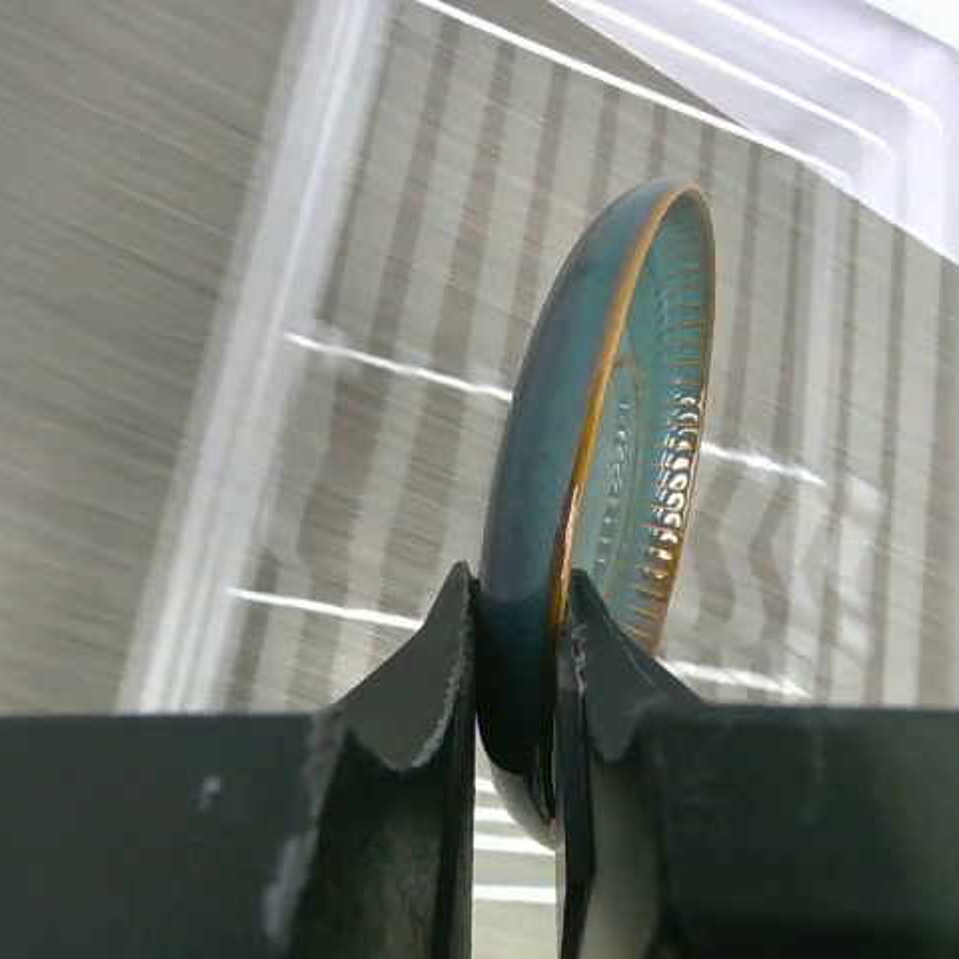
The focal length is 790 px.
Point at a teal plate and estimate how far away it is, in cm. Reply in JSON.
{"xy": [568, 438], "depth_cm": 10.4}
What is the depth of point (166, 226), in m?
0.34
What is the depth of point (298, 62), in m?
0.37
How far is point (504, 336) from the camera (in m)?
0.39
